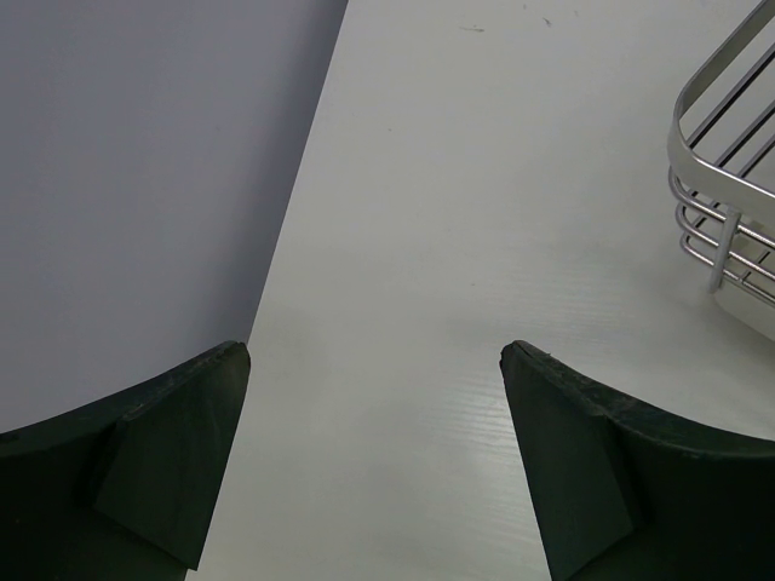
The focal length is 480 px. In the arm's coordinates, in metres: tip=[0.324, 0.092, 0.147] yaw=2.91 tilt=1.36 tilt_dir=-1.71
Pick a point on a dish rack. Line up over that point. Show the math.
Dish rack: at (735, 223)
Going straight down, the gripper lands at: (471, 423)
Offset right in the picture ≈ 0.110 m
Offset up in the picture ≈ 0.029 m
Picture right, in the arm's axes = (cos(yaw), sin(yaw)) = (cos(2.91), sin(2.91)) = (-0.973, 0.230)
Picture up, in the arm's axes = (-sin(yaw), cos(yaw)) = (-0.230, -0.973)
Move = offset right × picture right + offset up × picture up = 0.110 × (-0.973, 0.230) + 0.029 × (-0.230, -0.973) = (-0.114, -0.003) m
New position = tip + move = (0.324, 0.092) + (-0.114, -0.003) = (0.210, 0.089) m
Distance to move = √((-0.114)² + (-0.003)²) = 0.114 m
Lined up before the move (within 0.02 m)? 0.114 ≥ 0.02, so no
